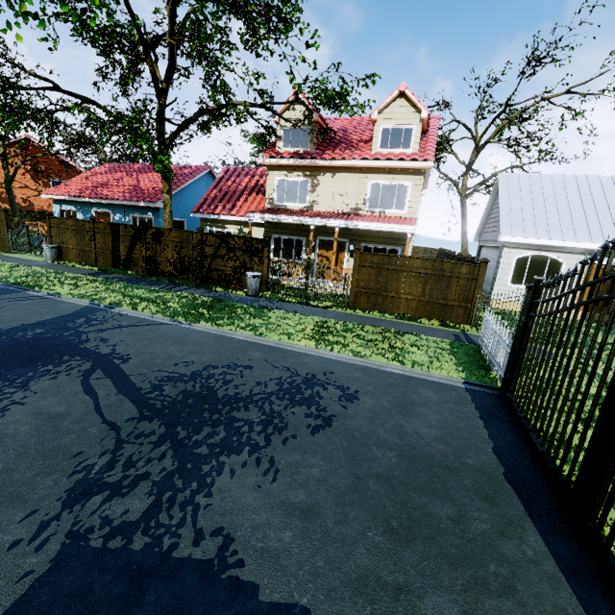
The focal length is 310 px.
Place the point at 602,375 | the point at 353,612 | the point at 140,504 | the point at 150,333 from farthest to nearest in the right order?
the point at 150,333, the point at 602,375, the point at 140,504, the point at 353,612

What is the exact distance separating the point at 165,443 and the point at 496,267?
51.1 ft

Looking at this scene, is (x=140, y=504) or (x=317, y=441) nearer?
(x=140, y=504)

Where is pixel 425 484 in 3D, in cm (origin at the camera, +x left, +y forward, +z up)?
(-153, 399, -230)

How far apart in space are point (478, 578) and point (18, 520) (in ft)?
14.9

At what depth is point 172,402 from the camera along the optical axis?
17.3 ft

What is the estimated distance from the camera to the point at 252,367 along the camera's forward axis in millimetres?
6879

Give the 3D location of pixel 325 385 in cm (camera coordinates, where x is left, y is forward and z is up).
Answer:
(-37, 636, -162)

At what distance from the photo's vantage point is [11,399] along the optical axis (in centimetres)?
497

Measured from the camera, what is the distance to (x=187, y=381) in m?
6.00

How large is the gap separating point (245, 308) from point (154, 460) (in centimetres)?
757

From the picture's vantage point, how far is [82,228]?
643 inches

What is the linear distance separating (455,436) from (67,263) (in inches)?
771

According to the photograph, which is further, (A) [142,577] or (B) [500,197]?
(B) [500,197]

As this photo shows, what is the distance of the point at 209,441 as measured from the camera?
443 centimetres

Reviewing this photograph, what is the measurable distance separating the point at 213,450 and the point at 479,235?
20.8m

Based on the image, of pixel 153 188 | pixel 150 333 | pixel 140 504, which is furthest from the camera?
pixel 153 188

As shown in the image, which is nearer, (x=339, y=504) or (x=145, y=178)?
(x=339, y=504)

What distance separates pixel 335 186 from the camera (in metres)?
15.6

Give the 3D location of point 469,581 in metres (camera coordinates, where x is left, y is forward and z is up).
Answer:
(-1.52, 2.89, -2.58)

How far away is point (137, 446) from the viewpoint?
421cm

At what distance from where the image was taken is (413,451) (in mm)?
4617

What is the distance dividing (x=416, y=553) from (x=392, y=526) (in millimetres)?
326
